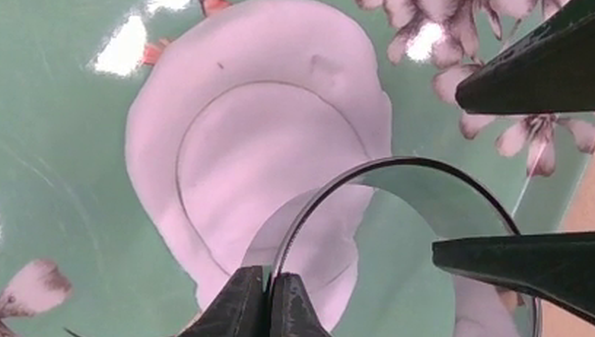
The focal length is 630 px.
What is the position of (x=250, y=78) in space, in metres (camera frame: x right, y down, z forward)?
(-0.016, -0.031, 0.215)

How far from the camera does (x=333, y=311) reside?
239 millimetres

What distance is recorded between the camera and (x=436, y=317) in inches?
10.13

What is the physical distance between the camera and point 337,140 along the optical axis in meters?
0.230

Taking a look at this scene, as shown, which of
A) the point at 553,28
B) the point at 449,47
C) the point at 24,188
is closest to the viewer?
the point at 553,28

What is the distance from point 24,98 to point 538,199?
205 mm

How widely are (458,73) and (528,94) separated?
92mm

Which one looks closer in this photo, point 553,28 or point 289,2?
point 553,28

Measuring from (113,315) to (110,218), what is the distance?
0.112 ft

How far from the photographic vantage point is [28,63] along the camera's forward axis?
0.199 metres

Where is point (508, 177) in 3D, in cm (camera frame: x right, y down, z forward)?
(8.8, 0.4, 26.1)

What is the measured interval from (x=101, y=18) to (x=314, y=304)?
0.413 ft

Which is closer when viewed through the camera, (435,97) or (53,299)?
(53,299)

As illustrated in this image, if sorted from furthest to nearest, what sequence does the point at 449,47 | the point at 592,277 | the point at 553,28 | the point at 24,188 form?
the point at 449,47
the point at 24,188
the point at 553,28
the point at 592,277

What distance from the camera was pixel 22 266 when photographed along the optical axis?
8.02 inches

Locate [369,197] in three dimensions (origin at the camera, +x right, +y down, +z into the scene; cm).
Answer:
(2.7, 1.1, 23.9)

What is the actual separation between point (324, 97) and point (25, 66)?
0.100m

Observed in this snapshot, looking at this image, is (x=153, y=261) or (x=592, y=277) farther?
(x=153, y=261)

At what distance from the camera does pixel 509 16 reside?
253 mm

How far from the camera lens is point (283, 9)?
0.218m

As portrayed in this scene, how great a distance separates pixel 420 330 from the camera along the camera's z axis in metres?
0.255

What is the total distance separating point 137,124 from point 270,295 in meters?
0.098

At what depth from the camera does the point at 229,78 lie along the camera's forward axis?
8.36 inches
